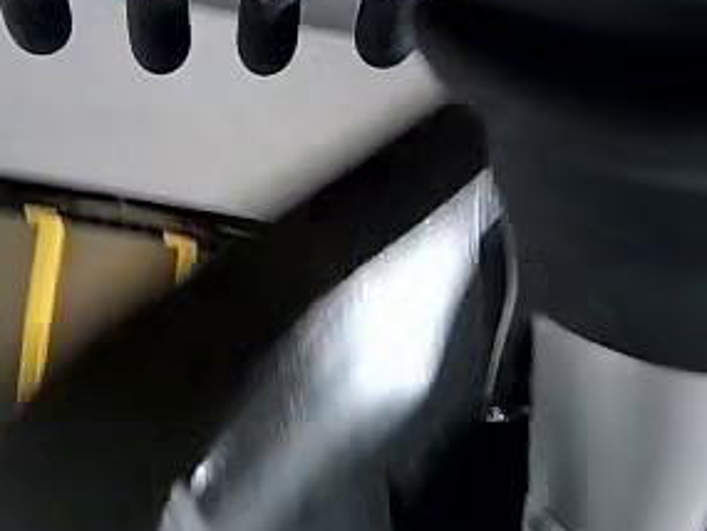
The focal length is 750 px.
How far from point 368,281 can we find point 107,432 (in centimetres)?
4.2

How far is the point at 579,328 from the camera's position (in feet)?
0.23

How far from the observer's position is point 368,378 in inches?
4.87

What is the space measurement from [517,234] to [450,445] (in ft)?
0.32

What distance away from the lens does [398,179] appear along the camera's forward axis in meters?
0.11

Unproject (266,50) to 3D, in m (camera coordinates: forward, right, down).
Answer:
(0.172, -0.020, -0.051)

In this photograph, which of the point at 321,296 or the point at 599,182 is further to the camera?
the point at 321,296

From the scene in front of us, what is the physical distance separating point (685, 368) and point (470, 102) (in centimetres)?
2.9

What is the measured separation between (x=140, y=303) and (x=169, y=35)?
0.09 m

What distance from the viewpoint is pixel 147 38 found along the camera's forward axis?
16.9cm

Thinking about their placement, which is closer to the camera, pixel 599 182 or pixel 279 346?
pixel 599 182

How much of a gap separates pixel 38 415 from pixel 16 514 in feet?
0.04

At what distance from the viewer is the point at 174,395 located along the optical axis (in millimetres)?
94

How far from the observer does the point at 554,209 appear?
0.217 ft

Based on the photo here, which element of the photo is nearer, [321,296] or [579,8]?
[579,8]

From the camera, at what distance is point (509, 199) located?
0.07 metres

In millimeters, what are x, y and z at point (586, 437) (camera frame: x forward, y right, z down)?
(75, 22, 16)

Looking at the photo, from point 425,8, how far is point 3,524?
75mm

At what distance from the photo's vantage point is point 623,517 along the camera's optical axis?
3.03 inches

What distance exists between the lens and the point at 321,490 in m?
0.13

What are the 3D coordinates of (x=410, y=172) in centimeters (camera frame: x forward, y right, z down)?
(11.7, 0.9, -1.5)
